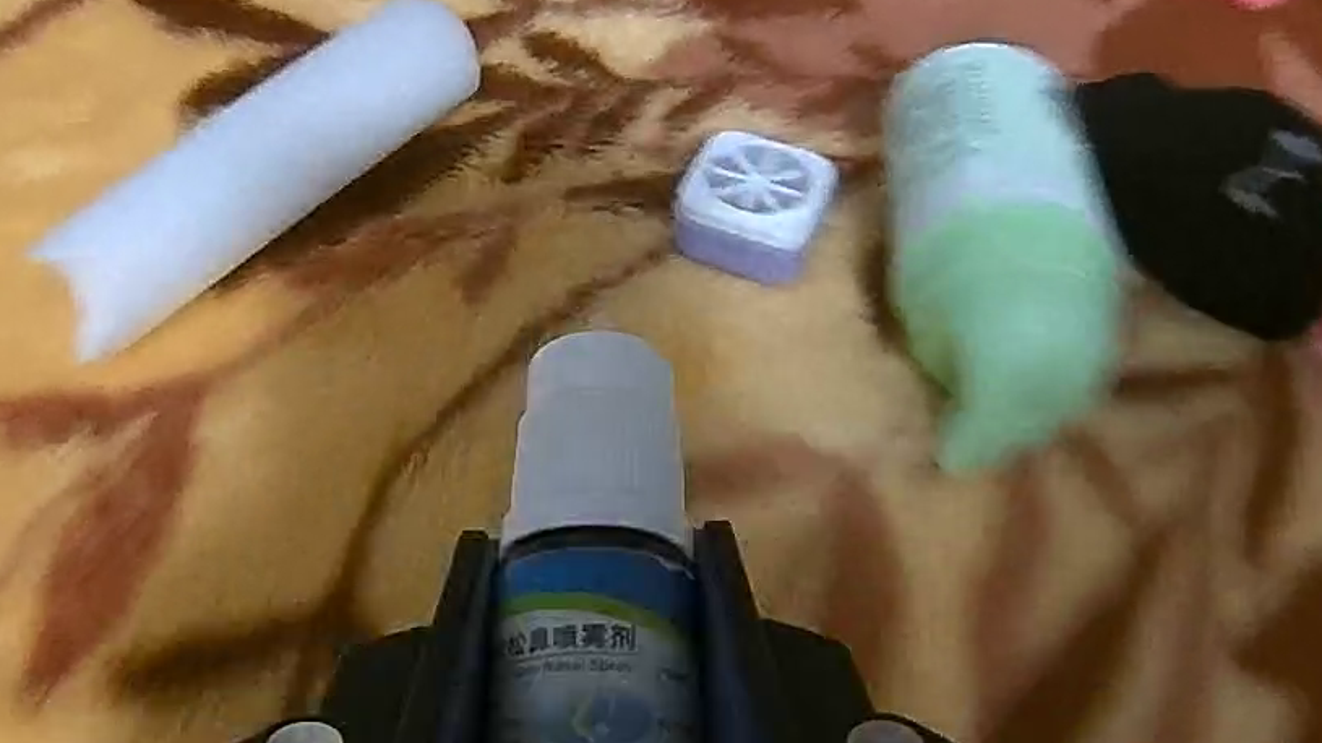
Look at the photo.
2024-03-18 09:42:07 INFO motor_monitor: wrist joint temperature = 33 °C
What is the depth value of the black sock near x=1227, y=211? Tell me briefly.
Answer: Around 192 mm.
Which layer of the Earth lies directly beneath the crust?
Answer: The mantle
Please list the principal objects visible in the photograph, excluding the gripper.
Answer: White roll, small square box, green-and-white bottle, black cloth-like item, spray bottle
Tell me how far into the scene the small white square box near x=756, y=203 sits, measured from the camera. Tell me briefly.
Answer: Around 216 mm.
Which is the more faraway one, the white paper roll near x=270, y=171 or the small dark nasal spray bottle near x=594, y=665? Answer in a sentence.
Answer: The white paper roll is more distant.
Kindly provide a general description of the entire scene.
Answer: A black gripper at the bottom of the view holds a bottle with a white cap and a label bearing Chinese characters. Beyond it, a white cylinder, a small pale square box, a green and white bottle and a black item lie on a patterned, fleecy fabric. Parts of the image are blurred.
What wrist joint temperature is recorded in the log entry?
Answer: The recorded wrist joint temperature is 33 °C.
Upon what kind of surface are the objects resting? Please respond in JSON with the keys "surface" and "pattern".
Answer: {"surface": "soft fabric, like a blanket", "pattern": "brown and reddish shapes on a tan background"}
